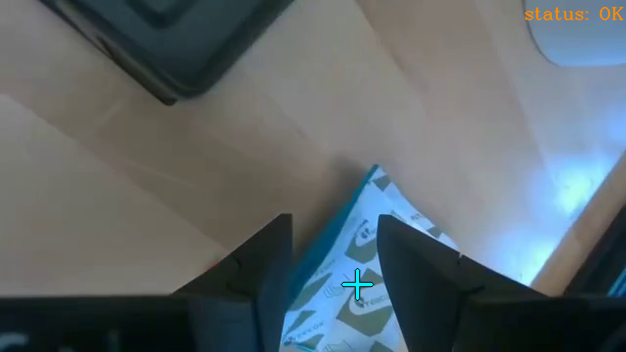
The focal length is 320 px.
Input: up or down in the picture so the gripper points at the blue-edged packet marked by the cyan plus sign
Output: Down, as the camera sees it.
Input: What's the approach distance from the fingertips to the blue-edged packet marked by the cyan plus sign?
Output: Still 0.006 metres.
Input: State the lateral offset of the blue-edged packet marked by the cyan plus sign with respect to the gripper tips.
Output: Something like 0.007 metres right.
